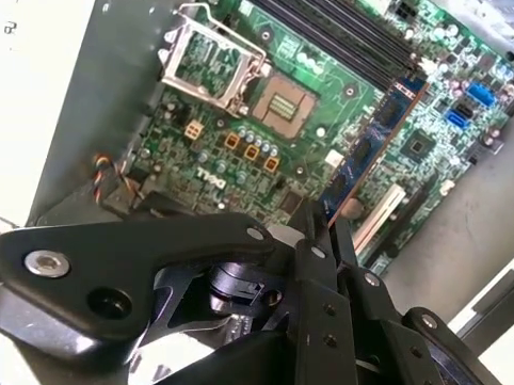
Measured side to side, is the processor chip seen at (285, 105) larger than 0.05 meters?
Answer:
no
